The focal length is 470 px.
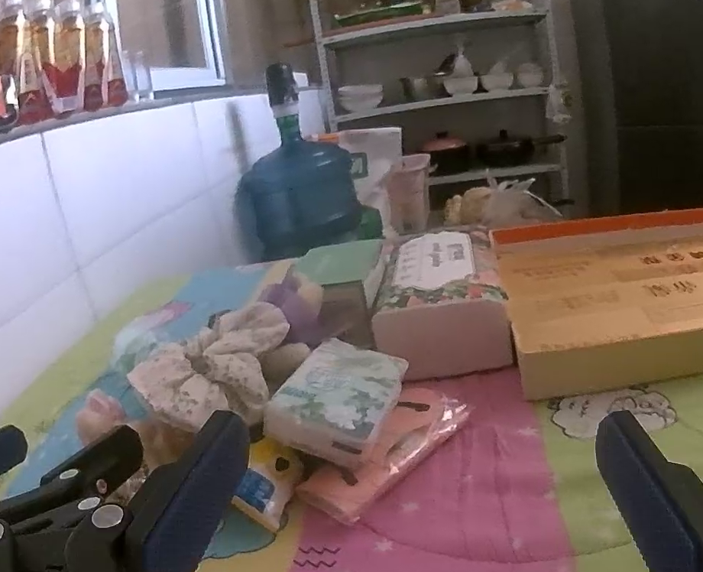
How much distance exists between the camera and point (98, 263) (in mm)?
611

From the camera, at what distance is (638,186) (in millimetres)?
1667

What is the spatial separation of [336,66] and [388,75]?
263mm

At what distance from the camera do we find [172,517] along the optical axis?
0.077 m

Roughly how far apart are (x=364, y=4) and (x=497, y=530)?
92.30 inches

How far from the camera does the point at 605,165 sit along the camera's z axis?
1.799m

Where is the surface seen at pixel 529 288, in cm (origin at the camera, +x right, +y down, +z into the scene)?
(15.1, 0.2, 38.3)

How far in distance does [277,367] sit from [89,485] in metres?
0.147

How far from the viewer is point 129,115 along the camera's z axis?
691mm

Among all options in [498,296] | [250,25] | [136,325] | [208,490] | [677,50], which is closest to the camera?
[208,490]

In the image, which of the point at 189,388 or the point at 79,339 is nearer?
the point at 189,388

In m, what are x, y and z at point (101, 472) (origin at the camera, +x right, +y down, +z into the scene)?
(-0.086, 0.061, 0.134)

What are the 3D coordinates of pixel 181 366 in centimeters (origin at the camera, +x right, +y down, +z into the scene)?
(-9.3, 4.3, 24.1)

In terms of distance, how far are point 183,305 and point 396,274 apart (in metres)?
0.318

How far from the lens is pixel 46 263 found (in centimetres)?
50.8

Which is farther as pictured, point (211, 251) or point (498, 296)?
point (211, 251)

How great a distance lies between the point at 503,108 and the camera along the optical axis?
2042mm

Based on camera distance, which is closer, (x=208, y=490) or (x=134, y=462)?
(x=208, y=490)

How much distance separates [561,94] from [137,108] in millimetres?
1654

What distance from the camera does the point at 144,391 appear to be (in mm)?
223

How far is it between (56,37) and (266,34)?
1.651 meters

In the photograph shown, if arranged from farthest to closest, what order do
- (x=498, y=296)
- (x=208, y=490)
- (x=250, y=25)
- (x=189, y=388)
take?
1. (x=250, y=25)
2. (x=498, y=296)
3. (x=189, y=388)
4. (x=208, y=490)

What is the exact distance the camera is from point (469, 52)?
6.432ft
